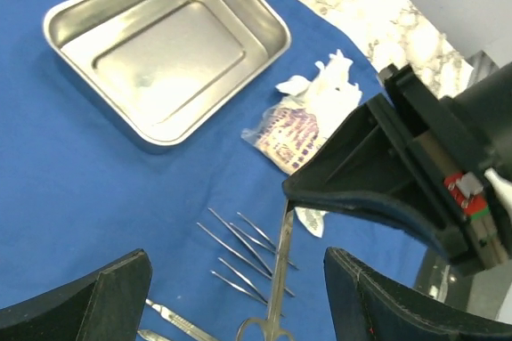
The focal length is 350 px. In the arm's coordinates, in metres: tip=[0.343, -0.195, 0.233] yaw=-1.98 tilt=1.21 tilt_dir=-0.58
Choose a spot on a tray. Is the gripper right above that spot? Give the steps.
Tray: at (166, 59)
Spot straight below the gripper: (156, 291)
Error right in the image ≈ -0.009 m, ignoring height (the point only appears right of the landing spot because of the viewpoint)
Error up in the image ≈ 0.254 m
Image right, in the arm's axes = (cos(yaw), sin(yaw)) = (cos(-1.98), sin(-1.98)) = (-0.398, -0.917)
Image up, in the arm's axes = (-sin(yaw), cos(yaw)) = (0.917, -0.398)
Move = error right · image right + error up · image up = -0.009 · (-0.398, -0.917) + 0.254 · (0.917, -0.398) = (0.237, -0.093) m
New position = tip + move = (0.343, -0.195) + (0.237, -0.093) = (0.580, -0.288) m
Distance to move = √(0.237² + (-0.093)²) = 0.255 m
Lined up (within 0.02 m)? 0.255 ≥ 0.02, so no
